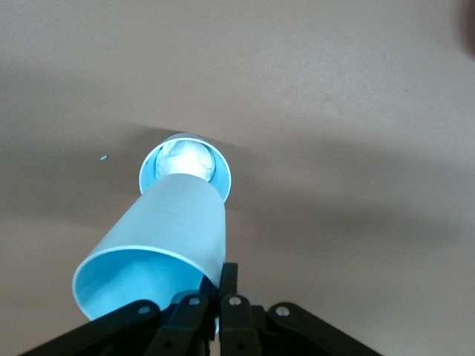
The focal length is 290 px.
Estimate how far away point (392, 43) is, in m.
0.314
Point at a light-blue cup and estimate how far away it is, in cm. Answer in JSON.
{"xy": [175, 252], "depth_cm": 13.1}
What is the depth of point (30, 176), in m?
0.293
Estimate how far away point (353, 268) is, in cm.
41.3
